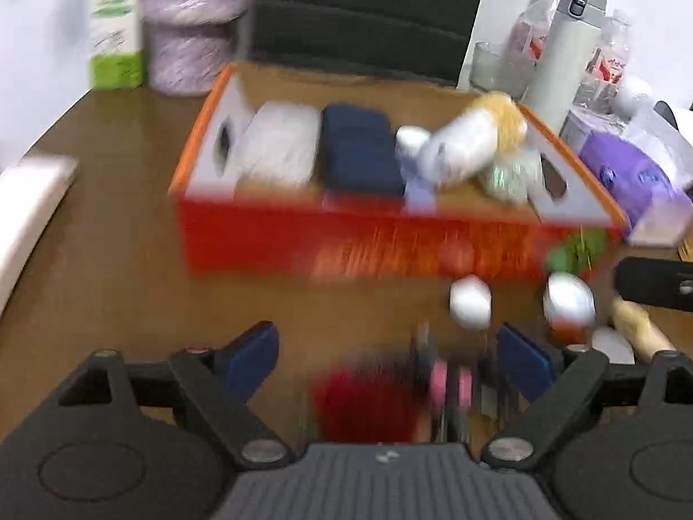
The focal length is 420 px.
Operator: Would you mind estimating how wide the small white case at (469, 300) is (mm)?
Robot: About 30 mm.
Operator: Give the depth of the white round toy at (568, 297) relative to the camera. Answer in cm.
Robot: 29.7 cm, roughly.
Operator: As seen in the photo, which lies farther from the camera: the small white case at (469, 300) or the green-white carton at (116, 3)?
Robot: The green-white carton is further away.
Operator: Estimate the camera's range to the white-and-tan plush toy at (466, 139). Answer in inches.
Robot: Depth: 14.8 in.
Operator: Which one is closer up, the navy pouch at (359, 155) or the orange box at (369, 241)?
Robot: The orange box is in front.
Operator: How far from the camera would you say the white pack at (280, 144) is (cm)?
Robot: Depth: 36.0 cm.
